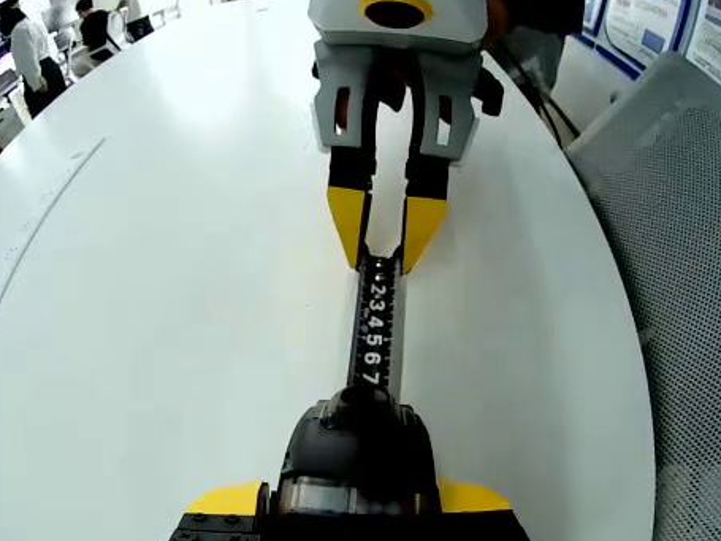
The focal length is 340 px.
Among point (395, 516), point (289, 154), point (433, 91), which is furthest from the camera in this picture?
point (289, 154)

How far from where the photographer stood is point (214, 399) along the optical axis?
0.530 ft

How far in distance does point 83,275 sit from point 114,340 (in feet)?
0.309

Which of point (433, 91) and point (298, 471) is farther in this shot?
point (433, 91)

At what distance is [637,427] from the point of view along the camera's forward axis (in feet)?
0.450

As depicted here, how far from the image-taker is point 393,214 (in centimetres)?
23.4

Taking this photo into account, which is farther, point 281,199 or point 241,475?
point 281,199

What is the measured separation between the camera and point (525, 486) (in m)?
0.129

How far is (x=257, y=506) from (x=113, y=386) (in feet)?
0.526

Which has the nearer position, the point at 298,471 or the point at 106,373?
the point at 298,471

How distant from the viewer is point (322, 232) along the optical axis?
0.226m

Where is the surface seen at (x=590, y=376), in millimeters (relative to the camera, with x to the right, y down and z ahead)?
(139, 59, 160)

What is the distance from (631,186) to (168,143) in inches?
19.16

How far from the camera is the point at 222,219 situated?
240 mm

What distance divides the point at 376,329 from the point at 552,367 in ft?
0.346

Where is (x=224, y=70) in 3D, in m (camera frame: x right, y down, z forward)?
(-0.227, -0.346, 0.463)

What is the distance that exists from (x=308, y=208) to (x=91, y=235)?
223mm

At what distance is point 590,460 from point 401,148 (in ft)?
0.900

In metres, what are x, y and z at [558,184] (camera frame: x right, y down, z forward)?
(0.176, -0.083, 0.259)

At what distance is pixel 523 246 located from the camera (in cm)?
21.6

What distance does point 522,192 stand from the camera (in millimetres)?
250

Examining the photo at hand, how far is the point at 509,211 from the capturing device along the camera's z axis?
0.236 metres

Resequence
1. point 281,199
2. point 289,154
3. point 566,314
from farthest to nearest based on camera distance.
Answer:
1. point 289,154
2. point 281,199
3. point 566,314
